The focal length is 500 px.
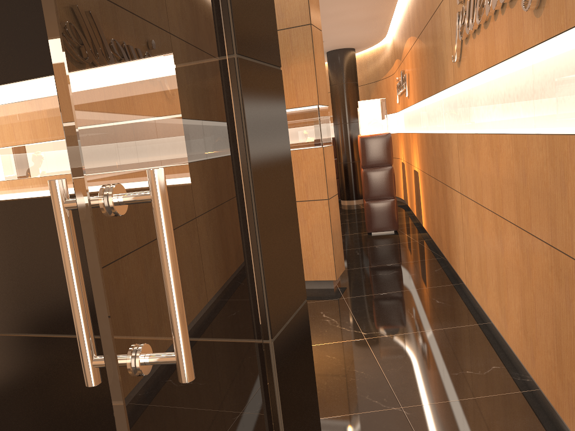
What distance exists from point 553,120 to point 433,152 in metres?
3.54

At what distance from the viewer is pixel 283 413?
64.3 inches

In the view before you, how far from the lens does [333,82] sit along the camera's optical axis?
10614 millimetres

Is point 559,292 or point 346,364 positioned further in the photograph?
point 346,364

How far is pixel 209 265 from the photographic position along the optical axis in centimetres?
111

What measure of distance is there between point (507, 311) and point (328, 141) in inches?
99.7

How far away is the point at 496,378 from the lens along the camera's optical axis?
3001 millimetres

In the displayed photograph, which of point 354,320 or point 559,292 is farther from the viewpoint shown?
point 354,320

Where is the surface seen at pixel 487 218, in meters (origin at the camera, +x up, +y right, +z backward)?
(-0.02, 1.38, -3.44)

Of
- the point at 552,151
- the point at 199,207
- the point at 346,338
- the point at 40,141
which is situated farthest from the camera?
the point at 346,338

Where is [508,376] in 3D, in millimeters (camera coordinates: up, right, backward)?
(-975, 1334, -3006)

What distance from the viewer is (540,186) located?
238 centimetres

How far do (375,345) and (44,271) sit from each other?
250 centimetres

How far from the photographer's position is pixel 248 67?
59.7 inches

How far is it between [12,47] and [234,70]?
0.83 meters

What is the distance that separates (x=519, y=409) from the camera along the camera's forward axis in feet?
8.73

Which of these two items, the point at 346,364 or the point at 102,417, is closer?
the point at 102,417

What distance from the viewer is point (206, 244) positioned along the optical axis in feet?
3.62

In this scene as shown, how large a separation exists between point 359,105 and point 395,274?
2955 millimetres

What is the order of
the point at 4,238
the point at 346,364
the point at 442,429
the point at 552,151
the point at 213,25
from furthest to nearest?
the point at 346,364
the point at 442,429
the point at 552,151
the point at 4,238
the point at 213,25

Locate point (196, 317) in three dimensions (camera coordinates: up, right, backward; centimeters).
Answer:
(-20, -18, -100)

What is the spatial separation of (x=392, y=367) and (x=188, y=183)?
2.66 m

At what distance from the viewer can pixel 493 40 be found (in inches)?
116
